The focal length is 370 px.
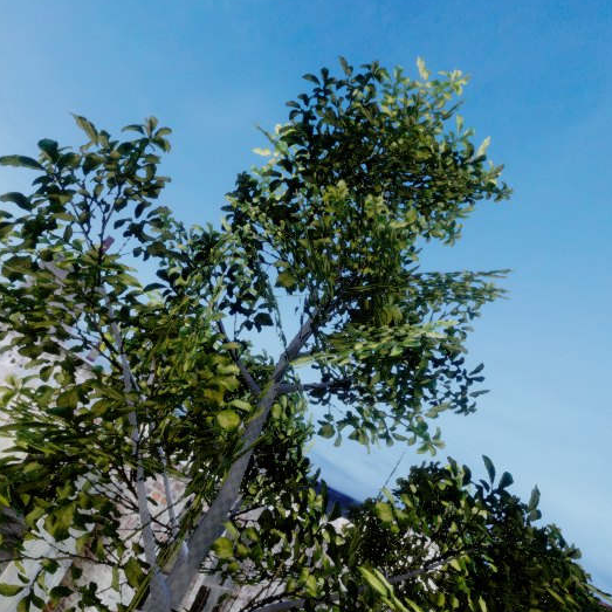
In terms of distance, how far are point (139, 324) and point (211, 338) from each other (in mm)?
1119

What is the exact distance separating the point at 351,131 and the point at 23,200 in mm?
3544

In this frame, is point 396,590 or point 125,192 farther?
point 396,590

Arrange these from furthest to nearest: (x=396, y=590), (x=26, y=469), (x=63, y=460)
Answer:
(x=396, y=590) → (x=26, y=469) → (x=63, y=460)

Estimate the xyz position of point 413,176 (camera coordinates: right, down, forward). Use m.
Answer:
(1.72, -2.10, 6.35)

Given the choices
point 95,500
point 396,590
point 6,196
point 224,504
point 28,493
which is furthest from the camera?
point 396,590

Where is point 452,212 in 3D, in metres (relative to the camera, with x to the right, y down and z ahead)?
(2.49, -1.60, 6.76)

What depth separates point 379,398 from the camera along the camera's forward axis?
5.62 meters

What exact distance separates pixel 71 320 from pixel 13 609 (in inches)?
374

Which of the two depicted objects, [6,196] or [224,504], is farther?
[224,504]

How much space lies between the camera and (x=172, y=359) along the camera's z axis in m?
3.54

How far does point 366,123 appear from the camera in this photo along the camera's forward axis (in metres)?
4.44

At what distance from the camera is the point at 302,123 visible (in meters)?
4.89

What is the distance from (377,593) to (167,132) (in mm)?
11737

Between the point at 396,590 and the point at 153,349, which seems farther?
the point at 396,590

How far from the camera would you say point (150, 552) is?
314cm

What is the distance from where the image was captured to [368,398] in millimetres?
5613

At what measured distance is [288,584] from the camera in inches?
151

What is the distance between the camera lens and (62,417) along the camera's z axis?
1922 mm

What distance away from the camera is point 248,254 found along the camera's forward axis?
6053mm

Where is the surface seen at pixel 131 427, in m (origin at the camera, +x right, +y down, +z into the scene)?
(-1.11, 0.78, 2.27)

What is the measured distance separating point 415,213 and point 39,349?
18.1 ft

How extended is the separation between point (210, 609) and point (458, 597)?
1869 centimetres
